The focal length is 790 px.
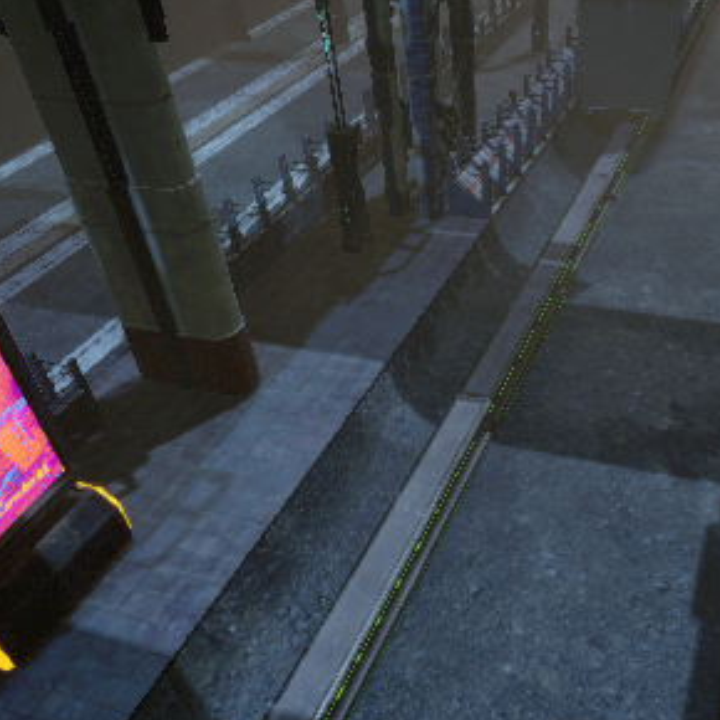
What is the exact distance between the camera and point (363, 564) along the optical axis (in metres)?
11.2

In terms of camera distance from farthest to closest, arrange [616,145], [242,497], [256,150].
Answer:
1. [256,150]
2. [616,145]
3. [242,497]

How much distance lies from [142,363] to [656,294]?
35.7ft

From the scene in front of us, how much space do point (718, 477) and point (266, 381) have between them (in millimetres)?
8109

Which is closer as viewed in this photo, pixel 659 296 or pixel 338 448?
pixel 338 448

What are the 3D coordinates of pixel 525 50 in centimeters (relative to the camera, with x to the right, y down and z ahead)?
(593, -1036, 2988)

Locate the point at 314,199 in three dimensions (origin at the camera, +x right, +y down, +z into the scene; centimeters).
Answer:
(-93, -352, 2006)

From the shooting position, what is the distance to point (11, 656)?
9.93 metres

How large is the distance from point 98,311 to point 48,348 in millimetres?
1443

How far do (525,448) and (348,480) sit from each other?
3.27 meters

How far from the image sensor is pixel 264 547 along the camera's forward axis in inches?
456

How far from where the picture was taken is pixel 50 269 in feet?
64.9

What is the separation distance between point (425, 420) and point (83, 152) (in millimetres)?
6681

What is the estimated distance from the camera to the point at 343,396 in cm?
1418

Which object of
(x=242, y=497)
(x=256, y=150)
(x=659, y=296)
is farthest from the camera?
(x=256, y=150)

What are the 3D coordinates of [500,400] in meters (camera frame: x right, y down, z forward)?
(2.67, 0.81, 14.91)

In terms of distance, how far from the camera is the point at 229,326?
13862 mm

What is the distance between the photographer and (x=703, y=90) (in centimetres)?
2812

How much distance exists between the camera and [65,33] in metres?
12.0

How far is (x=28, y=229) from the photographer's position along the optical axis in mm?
21789

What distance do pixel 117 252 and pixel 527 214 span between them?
35.3ft

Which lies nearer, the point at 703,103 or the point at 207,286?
the point at 207,286

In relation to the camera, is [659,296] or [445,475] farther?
[659,296]
